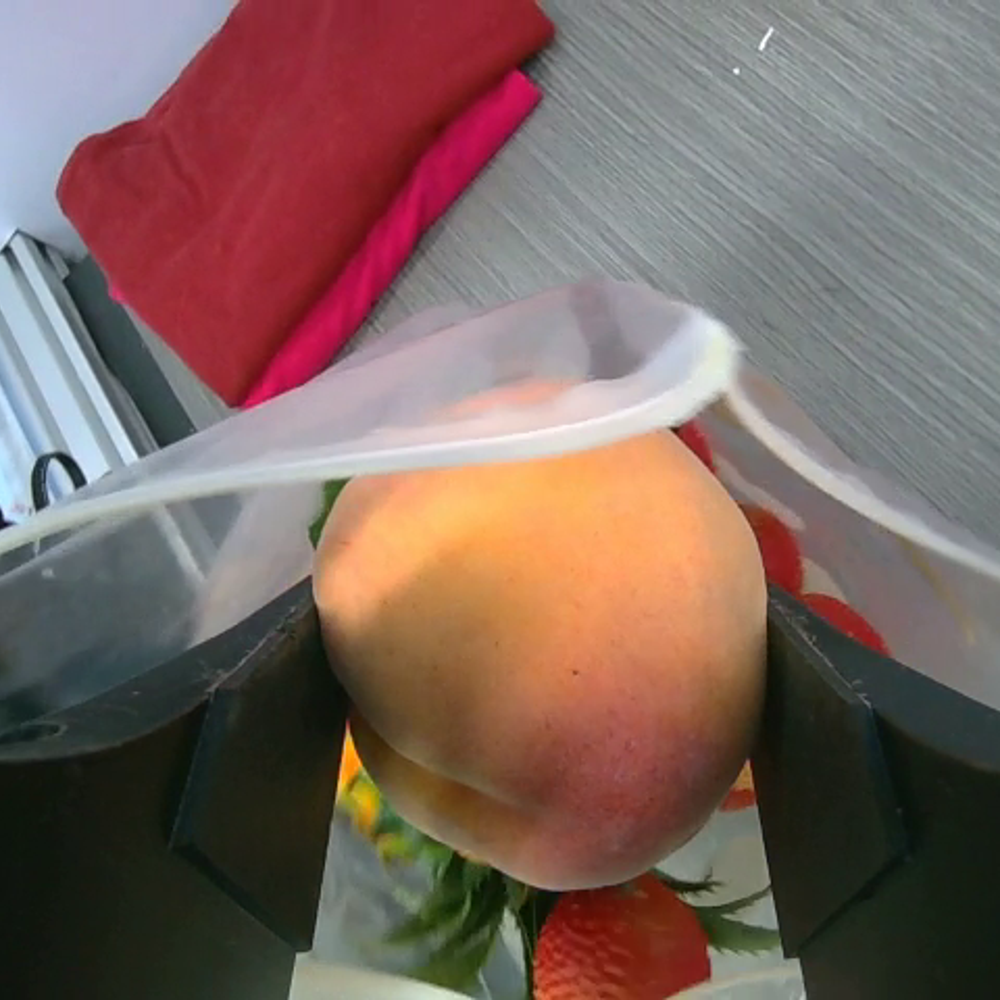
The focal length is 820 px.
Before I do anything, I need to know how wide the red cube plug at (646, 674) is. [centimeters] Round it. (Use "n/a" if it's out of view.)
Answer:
n/a
